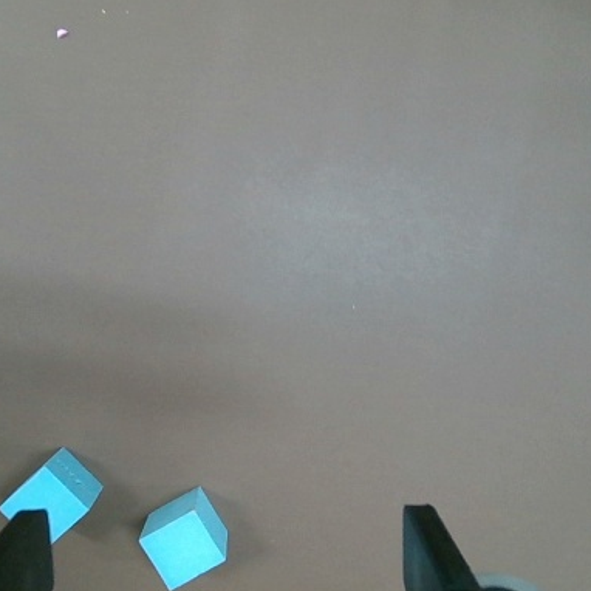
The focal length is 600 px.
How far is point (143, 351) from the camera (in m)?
0.60
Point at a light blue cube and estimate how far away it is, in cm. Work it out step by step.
Pixel: (183, 537)
Edges: (150, 558), (220, 518)
Size in pixels = √((220 − 150)² + (558 − 518)²) = 81 px
True size ≈ 7.7 cm
Distance = focal length × true size ÷ size in pixels = 600 × 7.7 ÷ 81 = 57.0 cm
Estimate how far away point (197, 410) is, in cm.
61.0
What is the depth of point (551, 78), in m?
0.60
